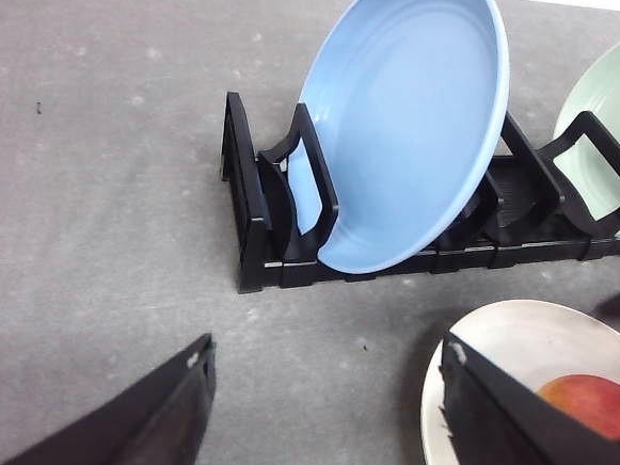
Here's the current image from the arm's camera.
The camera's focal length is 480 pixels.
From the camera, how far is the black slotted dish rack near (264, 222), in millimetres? 284
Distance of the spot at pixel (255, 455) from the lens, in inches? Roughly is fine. 11
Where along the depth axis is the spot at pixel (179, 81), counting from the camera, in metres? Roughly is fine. 0.47
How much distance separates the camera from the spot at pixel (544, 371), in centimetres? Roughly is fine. 35
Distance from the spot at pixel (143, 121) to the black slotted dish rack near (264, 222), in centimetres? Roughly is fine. 20
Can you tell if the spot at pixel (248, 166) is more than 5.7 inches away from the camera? Yes
